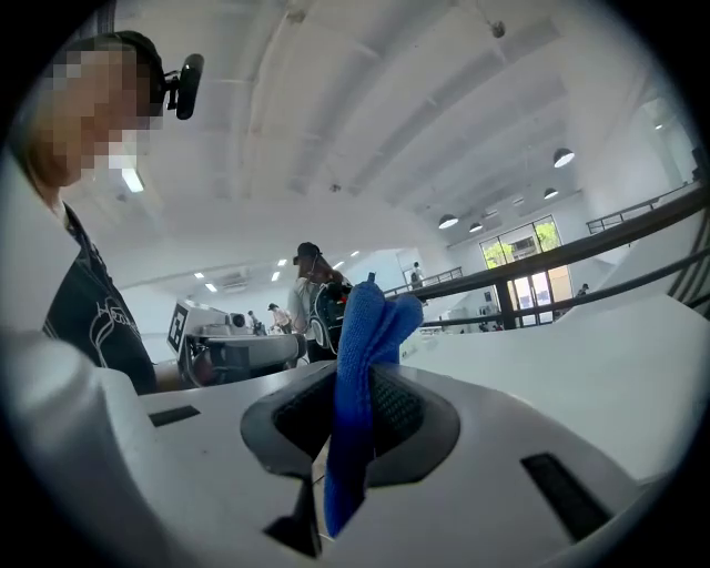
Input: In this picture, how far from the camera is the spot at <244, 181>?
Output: Around 227 cm
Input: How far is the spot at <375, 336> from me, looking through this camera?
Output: Around 10 cm
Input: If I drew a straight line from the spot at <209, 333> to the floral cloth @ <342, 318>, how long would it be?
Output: There isn't a floral cloth in this view.
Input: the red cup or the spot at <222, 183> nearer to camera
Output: No red cup in view, so I can't say.
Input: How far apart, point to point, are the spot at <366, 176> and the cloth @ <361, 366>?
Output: Around 417 cm
